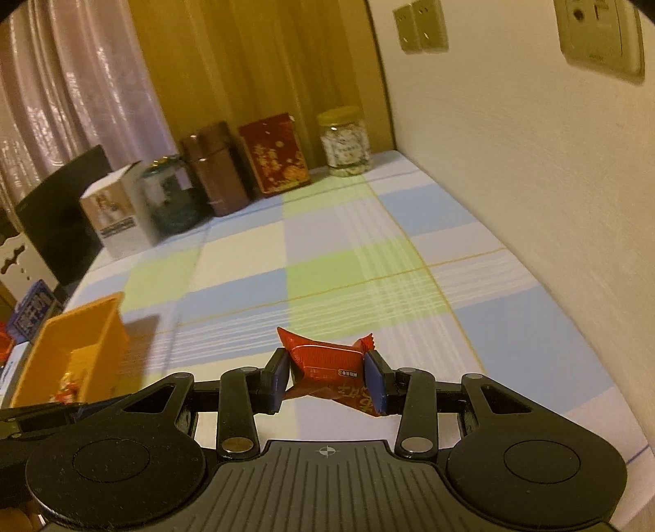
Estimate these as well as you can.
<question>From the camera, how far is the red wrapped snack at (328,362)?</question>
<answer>It's roughly 5.4 in from the lens.</answer>
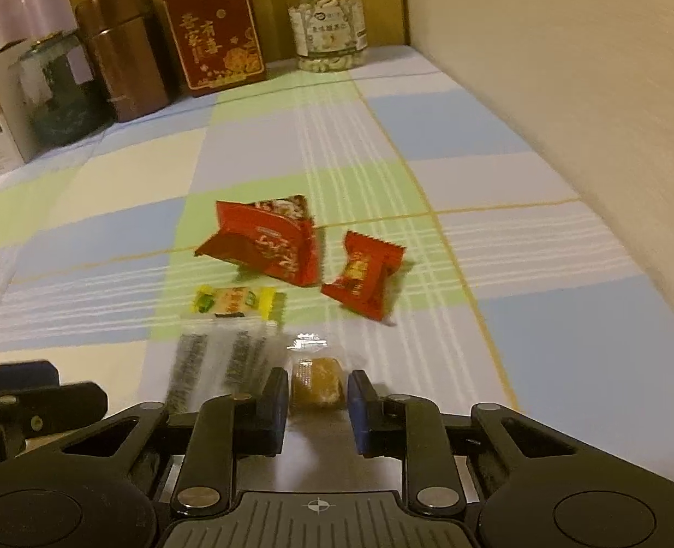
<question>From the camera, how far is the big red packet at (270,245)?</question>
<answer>It's roughly 8.6 in from the lens.</answer>
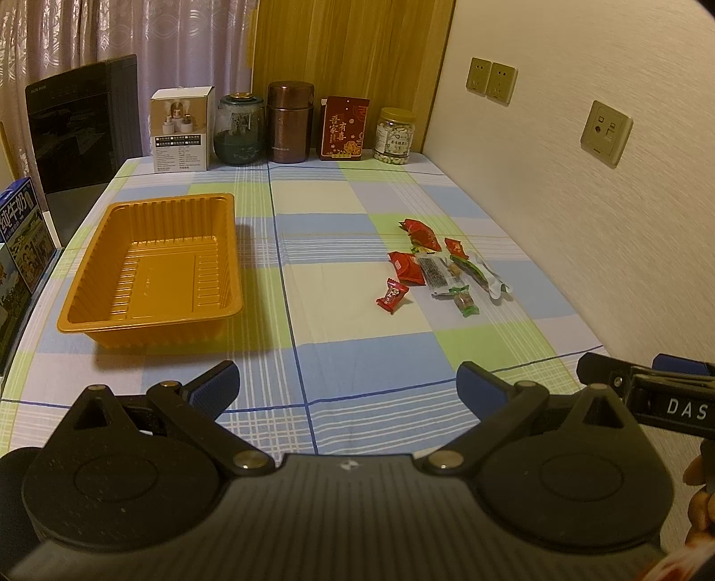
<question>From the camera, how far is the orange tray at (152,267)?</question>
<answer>It's roughly 17.0 in from the lens.</answer>
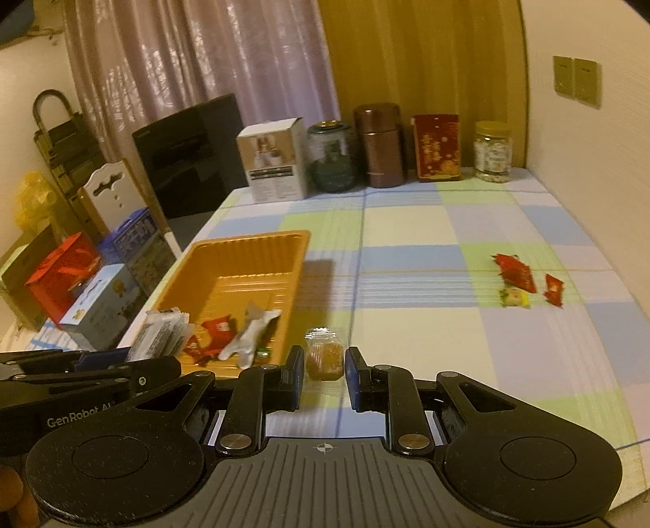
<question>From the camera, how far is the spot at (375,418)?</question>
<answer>It's roughly 11.3 in from the lens.</answer>
